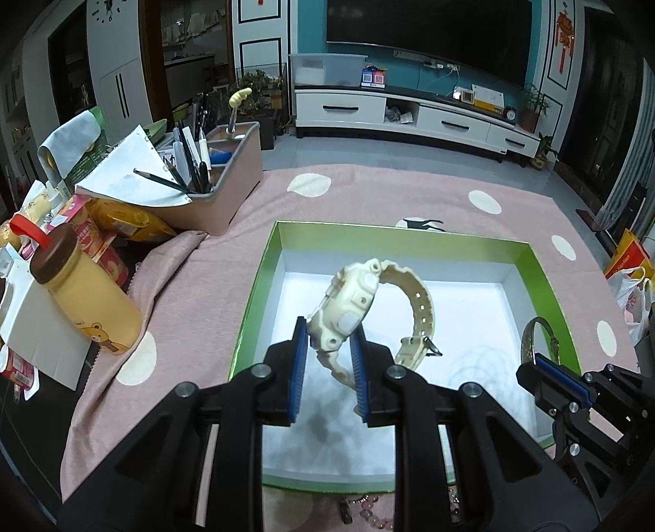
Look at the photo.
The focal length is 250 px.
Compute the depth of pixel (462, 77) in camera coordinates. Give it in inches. Somewhere near 54.1 inches.
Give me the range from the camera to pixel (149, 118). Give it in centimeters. Around 163.9 centimeters.
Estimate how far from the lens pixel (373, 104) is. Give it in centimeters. About 140.9 centimeters.
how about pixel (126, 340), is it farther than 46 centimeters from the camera Nope.
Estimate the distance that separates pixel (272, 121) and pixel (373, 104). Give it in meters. Estimated: 0.663 meters.
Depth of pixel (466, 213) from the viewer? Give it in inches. Pixel (466, 213) sits about 14.4 inches away.
